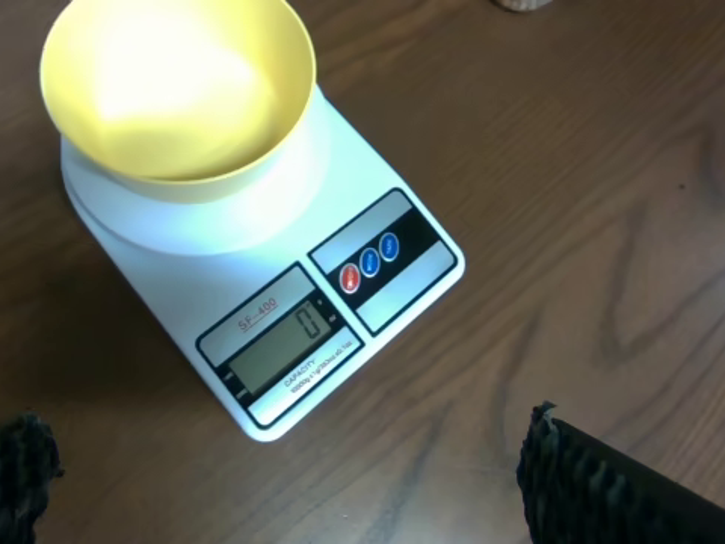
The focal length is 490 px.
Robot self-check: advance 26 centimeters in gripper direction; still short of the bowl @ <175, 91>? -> nope
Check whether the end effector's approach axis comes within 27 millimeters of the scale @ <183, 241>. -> nope
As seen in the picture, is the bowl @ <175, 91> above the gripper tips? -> yep
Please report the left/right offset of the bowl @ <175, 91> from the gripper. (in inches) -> 2.4 inches left
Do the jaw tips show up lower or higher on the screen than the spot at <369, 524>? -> higher
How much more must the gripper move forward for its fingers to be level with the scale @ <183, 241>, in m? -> 0.153 meters
